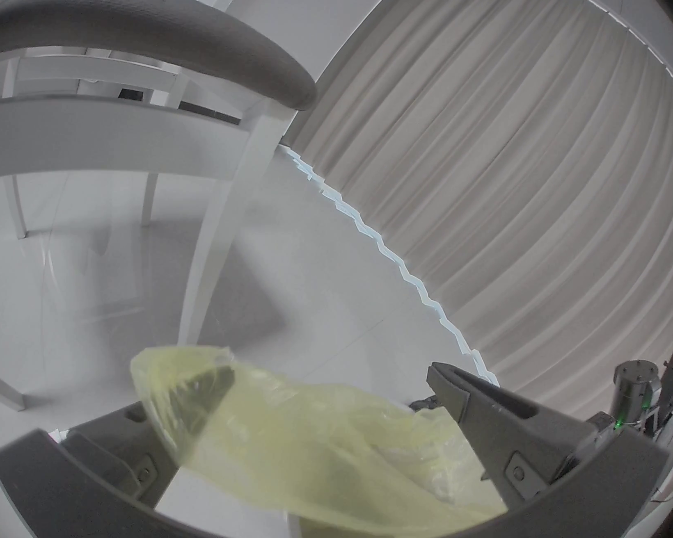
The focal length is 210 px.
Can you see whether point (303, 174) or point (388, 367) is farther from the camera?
point (303, 174)
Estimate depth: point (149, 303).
approximately 33 cm
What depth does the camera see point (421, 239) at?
approximately 127 cm
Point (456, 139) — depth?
approximately 106 cm
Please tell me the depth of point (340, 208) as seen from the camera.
approximately 148 cm
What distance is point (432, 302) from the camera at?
approximately 124 cm
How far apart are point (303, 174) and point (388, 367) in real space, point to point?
approximately 144 cm
